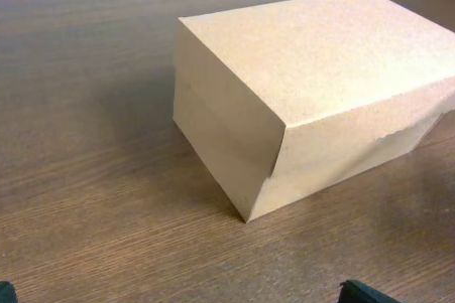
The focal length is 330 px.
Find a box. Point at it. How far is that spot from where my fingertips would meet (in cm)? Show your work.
Where the fingertips would meet: pixel (178, 297), depth ≈ 9.5 cm
Box: pixel (319, 81), depth ≈ 20.4 cm
Ahead = object depth − fingertip depth = 20.4 − 9.5 = 10.9 cm
Right of the fingertips ≈ 8.7 cm
Down from the fingertips ≈ -9.7 cm
Distance = √(ahead² + right² + down²) = √(10.9² + 8.7² + (-9.7)²) = 17.0 cm
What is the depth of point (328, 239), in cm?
25.2
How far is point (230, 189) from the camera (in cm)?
26.2
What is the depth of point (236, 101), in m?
0.211
